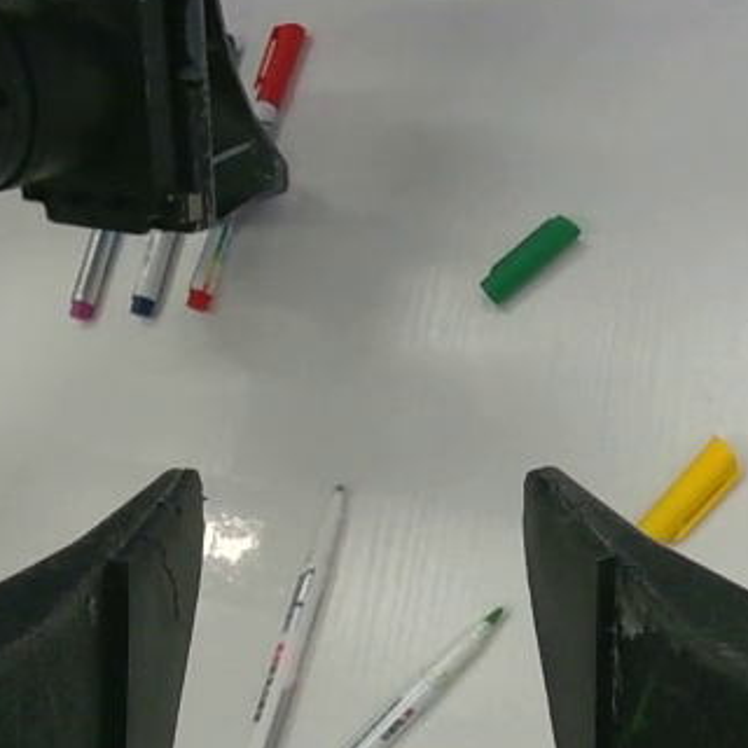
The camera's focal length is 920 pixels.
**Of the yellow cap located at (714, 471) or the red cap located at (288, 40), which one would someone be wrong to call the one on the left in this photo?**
the yellow cap

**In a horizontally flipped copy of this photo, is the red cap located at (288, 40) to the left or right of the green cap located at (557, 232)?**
right

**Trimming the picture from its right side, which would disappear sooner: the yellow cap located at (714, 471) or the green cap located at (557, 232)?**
the yellow cap

